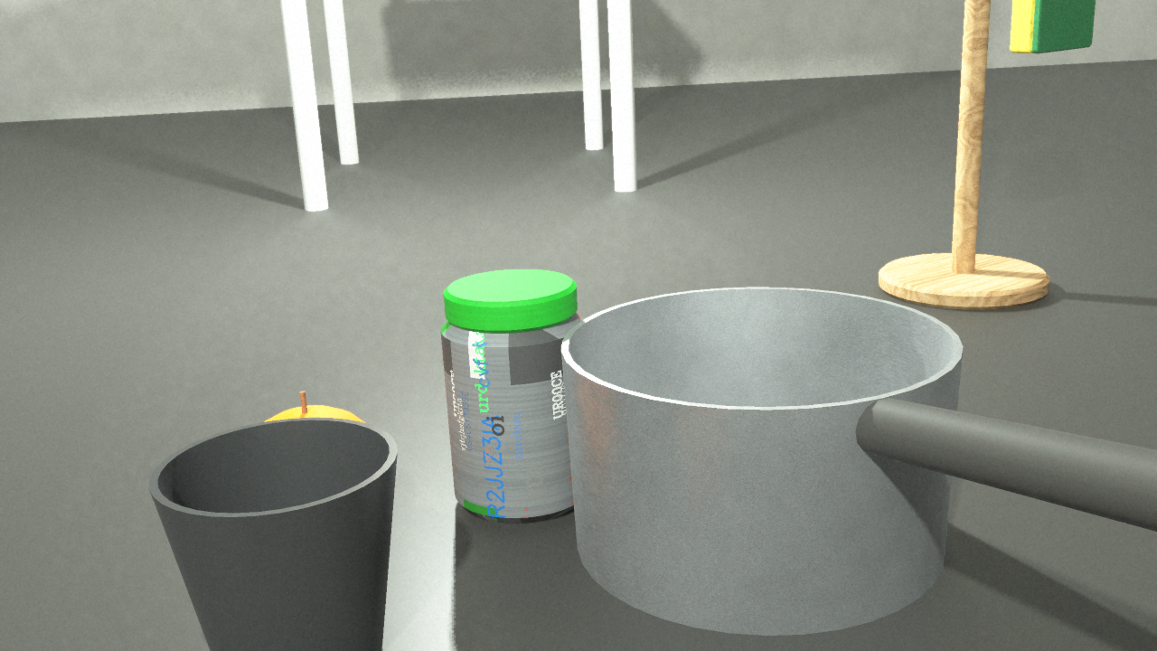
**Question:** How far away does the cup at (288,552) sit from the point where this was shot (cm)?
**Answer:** Roughly 38.0 centimeters from the viewpoint.

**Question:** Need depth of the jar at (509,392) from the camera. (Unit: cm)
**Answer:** Looks like 50.9 centimeters.

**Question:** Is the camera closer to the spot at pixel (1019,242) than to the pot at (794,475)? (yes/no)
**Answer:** no

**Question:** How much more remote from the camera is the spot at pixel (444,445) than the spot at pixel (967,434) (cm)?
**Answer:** The gap is 27.2 centimeters.

